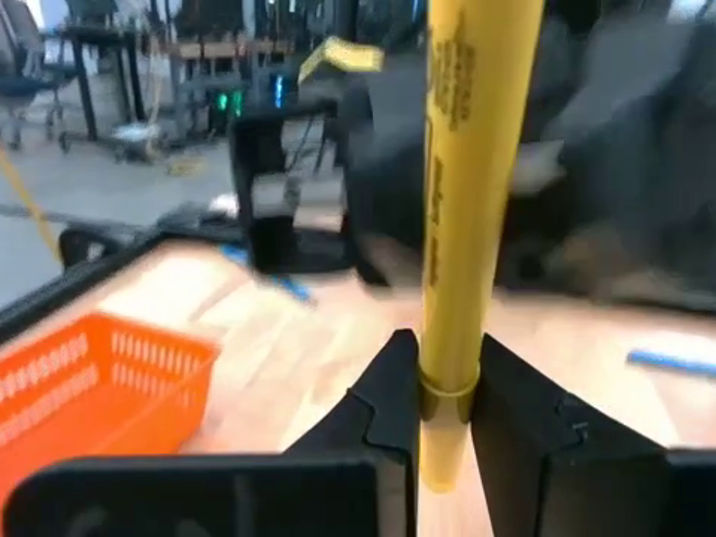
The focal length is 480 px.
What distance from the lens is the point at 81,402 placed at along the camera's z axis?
13.79 inches

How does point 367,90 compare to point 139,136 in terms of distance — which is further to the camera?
point 139,136

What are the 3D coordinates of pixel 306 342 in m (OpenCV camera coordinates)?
(-0.044, 0.066, 0.435)

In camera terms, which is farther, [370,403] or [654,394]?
[654,394]

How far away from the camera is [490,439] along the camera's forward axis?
0.082 meters

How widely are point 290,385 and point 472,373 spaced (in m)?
0.317

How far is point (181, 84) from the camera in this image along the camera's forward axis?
463.4cm

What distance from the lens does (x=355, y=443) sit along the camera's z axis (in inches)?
2.38

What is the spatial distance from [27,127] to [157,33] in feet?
5.116

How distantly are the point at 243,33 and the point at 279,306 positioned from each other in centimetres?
513.8

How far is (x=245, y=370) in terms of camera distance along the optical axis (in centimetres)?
39.8

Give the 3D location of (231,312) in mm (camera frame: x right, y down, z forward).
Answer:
(-120, 43, 478)

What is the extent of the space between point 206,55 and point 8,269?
3.188m

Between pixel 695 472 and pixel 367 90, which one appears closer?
pixel 695 472

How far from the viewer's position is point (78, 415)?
0.339 metres

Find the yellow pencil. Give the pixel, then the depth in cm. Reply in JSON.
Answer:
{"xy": [470, 224], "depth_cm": 5.9}

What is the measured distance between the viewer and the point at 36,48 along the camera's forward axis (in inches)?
179.04

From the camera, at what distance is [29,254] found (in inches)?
99.62
